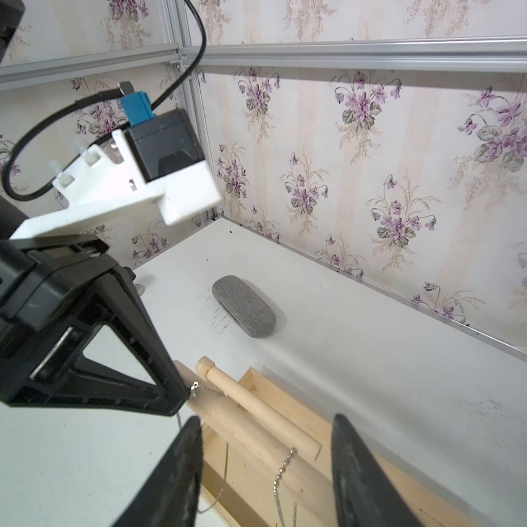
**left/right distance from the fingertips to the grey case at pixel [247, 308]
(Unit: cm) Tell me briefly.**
For the grey case: 2.7 cm left.

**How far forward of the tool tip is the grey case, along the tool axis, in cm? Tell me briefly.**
Roughly 38.5 cm ahead of the tips.

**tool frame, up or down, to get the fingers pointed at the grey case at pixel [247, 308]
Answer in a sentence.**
It's down in the gripper's frame.

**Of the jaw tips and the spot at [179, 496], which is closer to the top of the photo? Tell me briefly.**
The jaw tips are nearer the top of the photo than the spot at [179, 496].

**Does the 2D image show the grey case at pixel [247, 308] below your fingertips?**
No.

